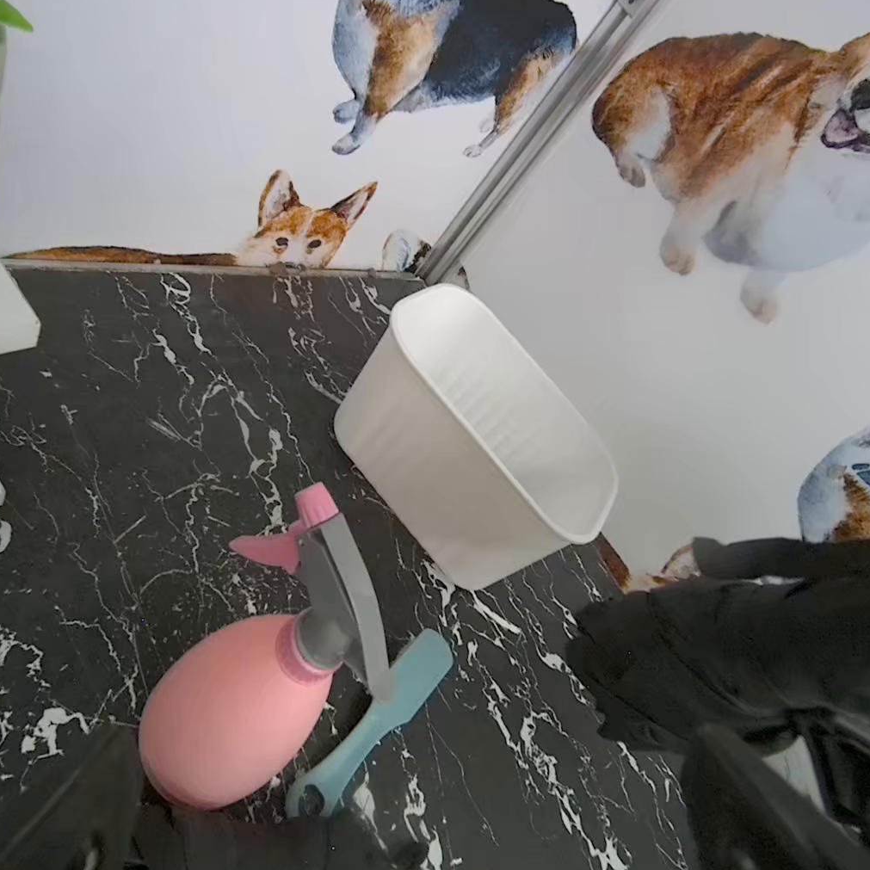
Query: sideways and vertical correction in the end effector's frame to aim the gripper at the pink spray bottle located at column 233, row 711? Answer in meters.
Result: Left by 0.084 m, then down by 0.144 m
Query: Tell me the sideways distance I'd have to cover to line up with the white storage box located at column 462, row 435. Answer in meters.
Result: Right by 0.038 m
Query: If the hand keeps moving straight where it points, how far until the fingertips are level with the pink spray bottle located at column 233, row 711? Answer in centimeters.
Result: 12.5 cm
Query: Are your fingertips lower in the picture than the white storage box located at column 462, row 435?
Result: Yes
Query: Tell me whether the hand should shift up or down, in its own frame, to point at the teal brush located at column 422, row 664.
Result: Down
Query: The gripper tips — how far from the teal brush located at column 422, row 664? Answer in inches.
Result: 14.2 in
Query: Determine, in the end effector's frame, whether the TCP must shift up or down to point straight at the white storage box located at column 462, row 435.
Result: Down
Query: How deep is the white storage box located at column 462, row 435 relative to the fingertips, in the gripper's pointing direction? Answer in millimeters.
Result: 332 mm
